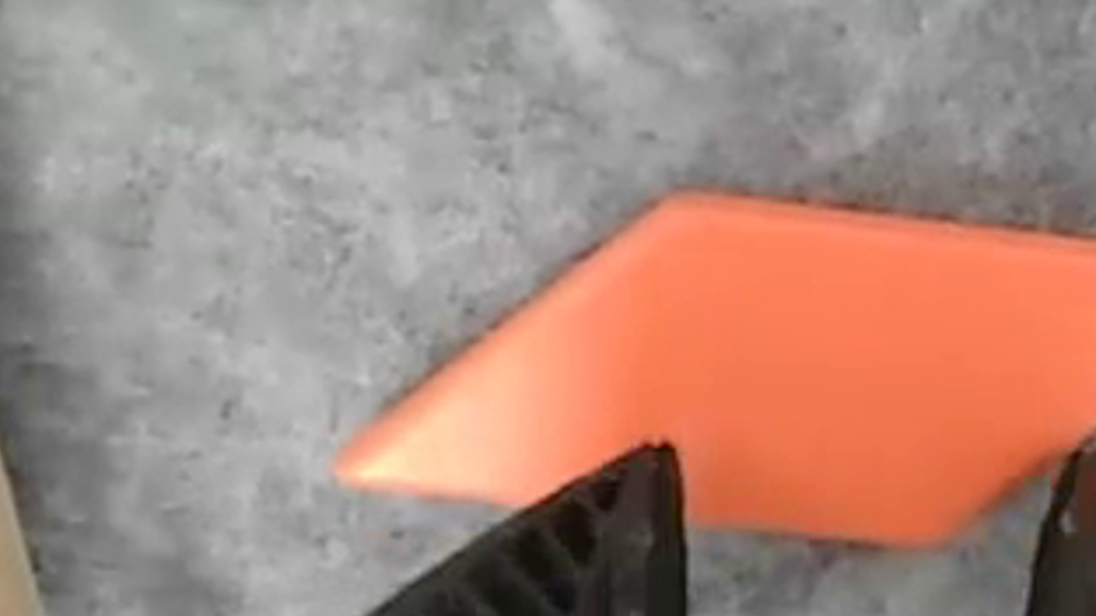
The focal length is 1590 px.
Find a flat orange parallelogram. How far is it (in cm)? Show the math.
Position in the image: (828, 362)
Edges: (791, 533), (826, 209)
Apparent size = sqrt((826 - 791)^2 + (533 - 209)^2) = 326 px
True size: about 2.7 cm
Distance from the camera = focal length * true size / apparent size = 1590 * 2.7 / 326 = 13.2 cm
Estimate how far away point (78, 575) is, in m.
0.134
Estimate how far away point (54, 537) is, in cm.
13.3
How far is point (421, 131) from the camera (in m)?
0.128
